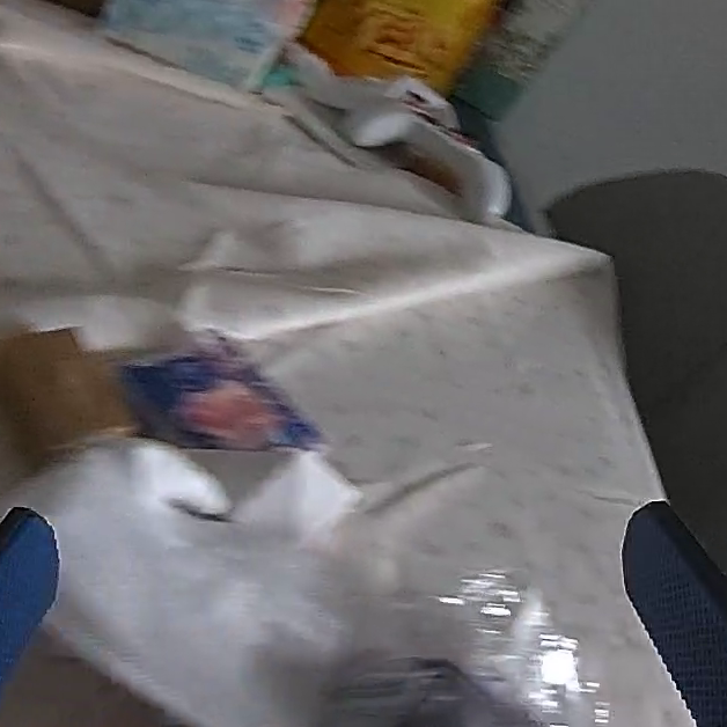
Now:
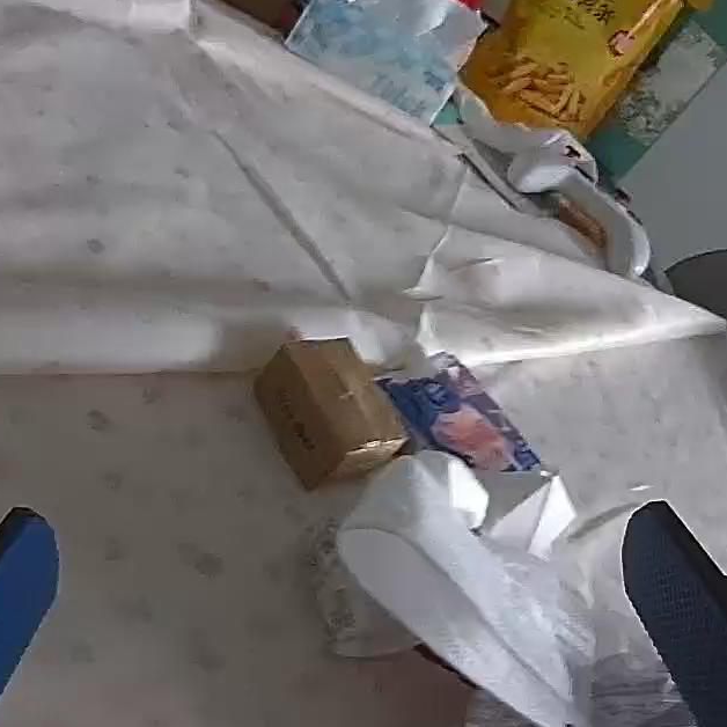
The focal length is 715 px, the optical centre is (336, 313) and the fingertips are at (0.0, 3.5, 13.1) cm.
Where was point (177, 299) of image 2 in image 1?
out of view
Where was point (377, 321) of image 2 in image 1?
[134, 303]
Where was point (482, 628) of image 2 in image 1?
[120, 634]
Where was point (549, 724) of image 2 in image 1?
out of view
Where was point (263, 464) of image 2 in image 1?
out of view
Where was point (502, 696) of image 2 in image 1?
[164, 704]
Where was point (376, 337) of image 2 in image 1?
[128, 320]
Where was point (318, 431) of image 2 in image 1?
[33, 426]
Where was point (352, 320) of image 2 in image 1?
[102, 306]
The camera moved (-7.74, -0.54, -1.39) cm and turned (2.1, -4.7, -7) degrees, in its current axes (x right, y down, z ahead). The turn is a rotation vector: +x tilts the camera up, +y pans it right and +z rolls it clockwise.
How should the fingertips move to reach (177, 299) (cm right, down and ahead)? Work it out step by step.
Same point in image 1: out of view, so can't triangulate
Estimated depth ≈ 25.3 cm
Right of the camera = (x − centre x) × depth ÷ focal length = (177 − 336) × 25.3 ÷ 715 = -5.6 cm
Down from the camera = (y − centre y) × depth ÷ focal length = (299 − 313) × 25.3 ÷ 715 = -0.5 cm
Offset = (right, down, depth) − fingertips = (-5.6, -0.5, 25.3) − (0.0, 3.5, 13.1) = (-5.6, -4.0, 12.2) cm
Is that point where the fingertips would close? no
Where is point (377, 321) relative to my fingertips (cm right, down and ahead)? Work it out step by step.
Same point in image 1: (134, 303)
Lens distortion: small
Without the rotation = (134, 303) rotated by (-2.1, 4.7, 7) degrees = (197, 309)
Shift in x = 197 − 377 = -180 px
Pixels from centre = 197 − 336 = -139 px
Depth = (focal length × move right − pixels from centre × move ahead) ÷ shift = (715 × (-7.74) − (-139) × (-1.39)) ÷ (-180) = (-5534.1 − 193.21) ÷ (-180) = -5727.31 ÷ (-180) = 31.8 cm
Right of the camera = (x − centre x) × depth ÷ focal length = (377 − 336) × 31.8 ÷ 715 = 1.8 cm
Down from the camera = (y − centre y) × depth ÷ focal length = (321 − 313) × 31.8 ÷ 715 = 0.4 cm
Offset = (right, down, depth) − fingertips = (1.8, 0.4, 31.8) − (0.0, 3.5, 13.1) = (1.8, -3.1, 18.7) cm
Is that point where the fingertips would close? no
